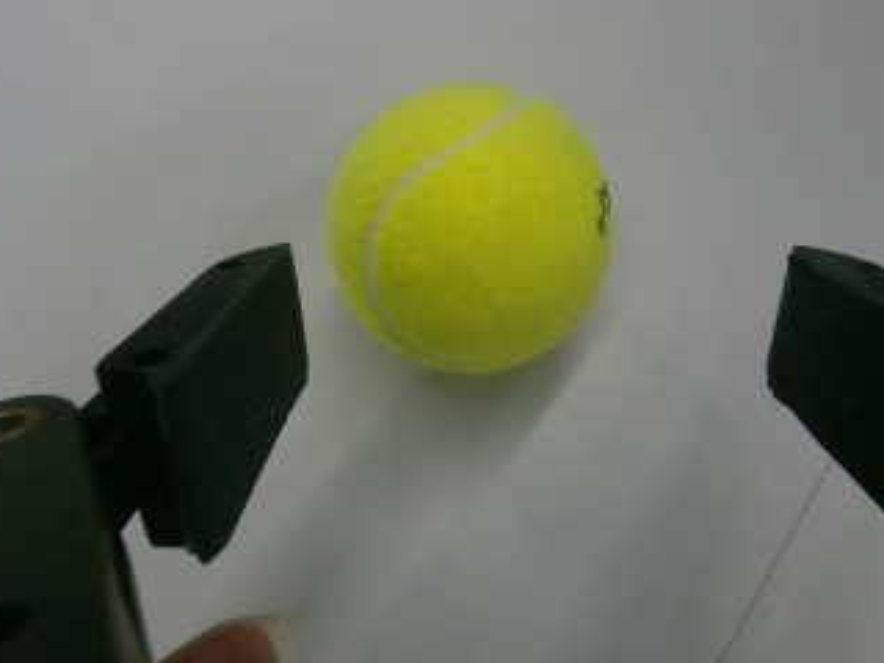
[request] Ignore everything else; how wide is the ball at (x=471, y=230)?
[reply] 6.0 centimeters
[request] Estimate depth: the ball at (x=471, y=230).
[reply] 11.2 centimeters
